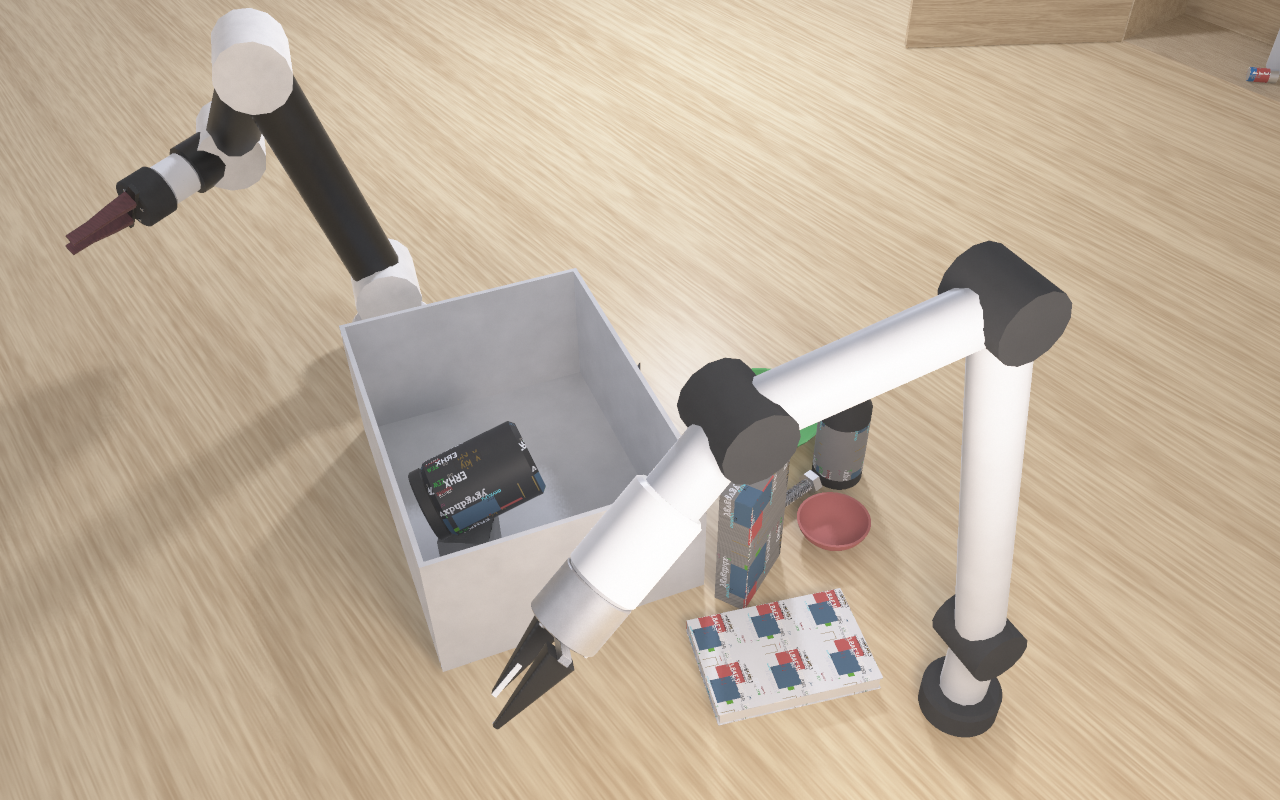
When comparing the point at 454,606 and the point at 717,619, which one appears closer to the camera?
the point at 454,606

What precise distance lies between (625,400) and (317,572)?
406 mm

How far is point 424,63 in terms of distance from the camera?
7.337 ft

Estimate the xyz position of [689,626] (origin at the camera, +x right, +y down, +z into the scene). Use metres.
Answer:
(0.053, 0.240, 1.195)

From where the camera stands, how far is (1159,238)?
174.9cm

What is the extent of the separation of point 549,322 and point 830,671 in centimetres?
57.6

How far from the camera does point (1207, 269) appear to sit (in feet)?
5.535

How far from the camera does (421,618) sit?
1.231m

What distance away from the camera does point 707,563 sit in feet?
4.207

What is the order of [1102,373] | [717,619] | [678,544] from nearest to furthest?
1. [678,544]
2. [717,619]
3. [1102,373]

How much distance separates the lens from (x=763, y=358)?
5.082 feet

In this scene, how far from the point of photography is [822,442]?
4.362 feet

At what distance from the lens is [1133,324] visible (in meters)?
1.592

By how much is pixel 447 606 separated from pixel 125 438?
1.961 feet

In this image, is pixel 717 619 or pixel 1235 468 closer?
pixel 717 619

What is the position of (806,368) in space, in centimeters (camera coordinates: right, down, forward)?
(11.0, -2.1, 74.3)

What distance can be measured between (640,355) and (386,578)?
48.2 centimetres
